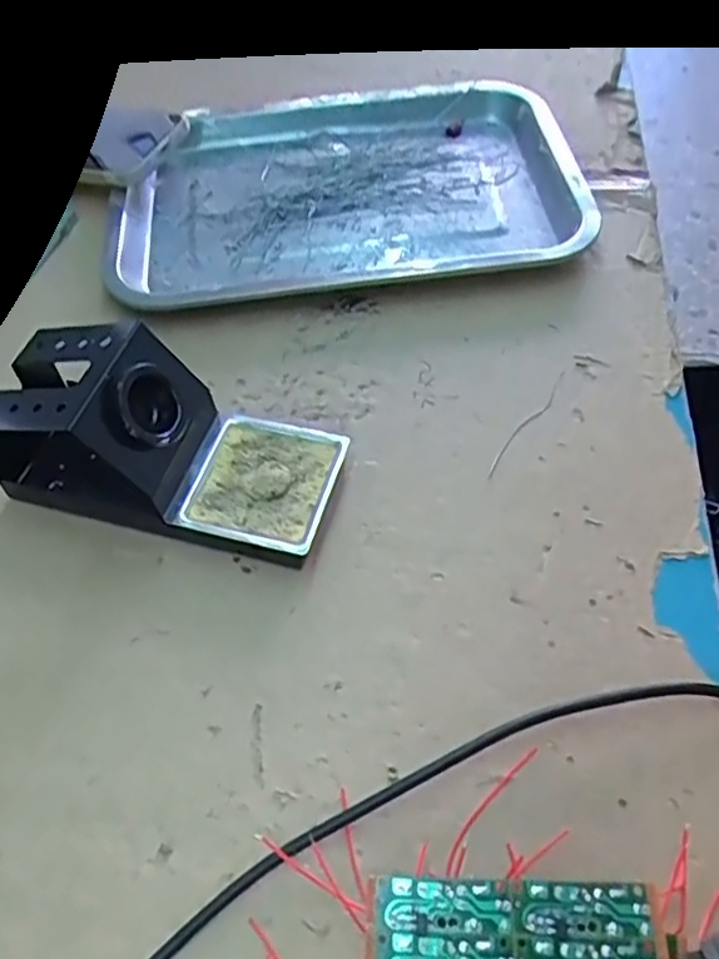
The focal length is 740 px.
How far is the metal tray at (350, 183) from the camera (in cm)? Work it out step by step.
Edge pixels: (106, 239), (587, 182)
True span: about 33.2 cm
Span in pixels = sqrt((587 - 106)^2 + (239 - 182)^2) = 484 px
Distance = focal length * true span / span in pixels = 740 * 33.2 / 484 = 50.8 cm
